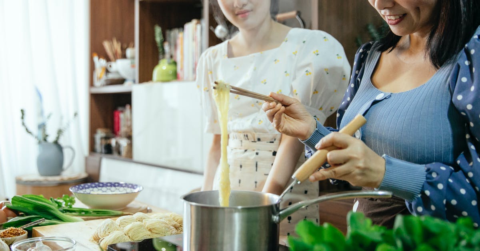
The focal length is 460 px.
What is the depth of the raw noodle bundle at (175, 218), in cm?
119.8
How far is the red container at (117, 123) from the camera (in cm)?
339.3
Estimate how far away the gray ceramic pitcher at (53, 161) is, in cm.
308.8
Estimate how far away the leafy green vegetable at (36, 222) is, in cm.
126.0
